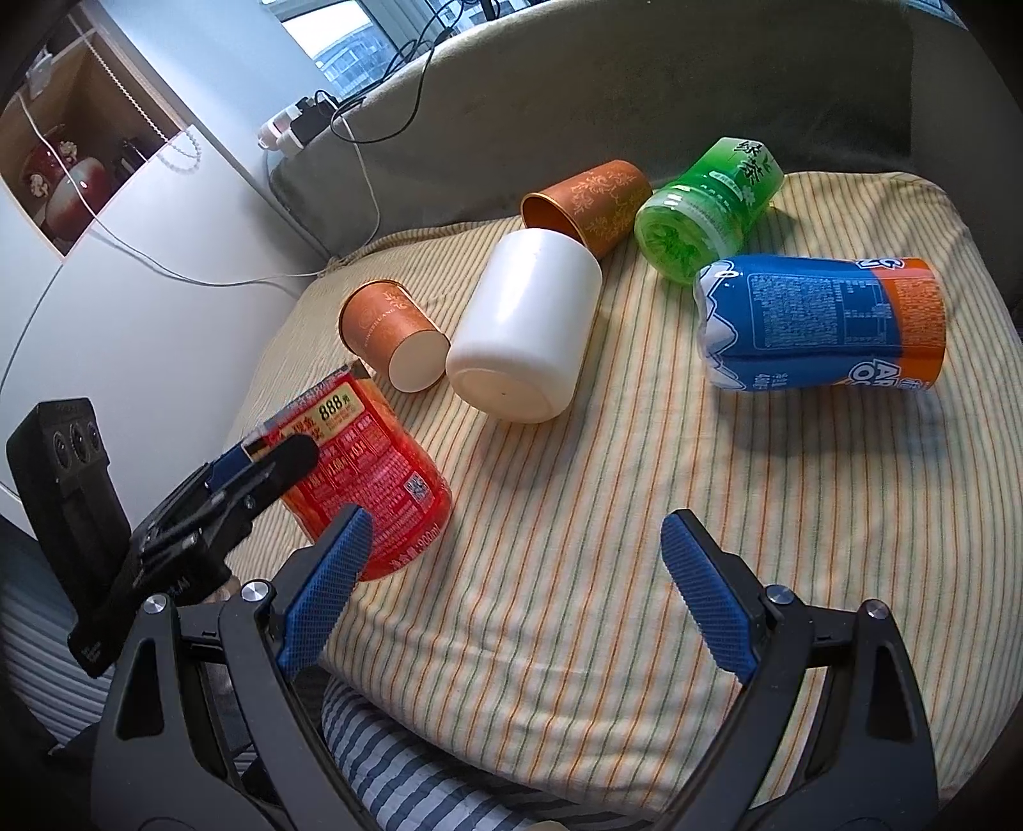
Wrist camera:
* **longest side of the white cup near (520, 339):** 11 cm
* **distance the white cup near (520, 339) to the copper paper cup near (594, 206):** 13 cm
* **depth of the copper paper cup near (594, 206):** 24 cm
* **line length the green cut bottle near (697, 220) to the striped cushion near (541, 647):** 23 cm
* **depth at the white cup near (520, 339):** 18 cm
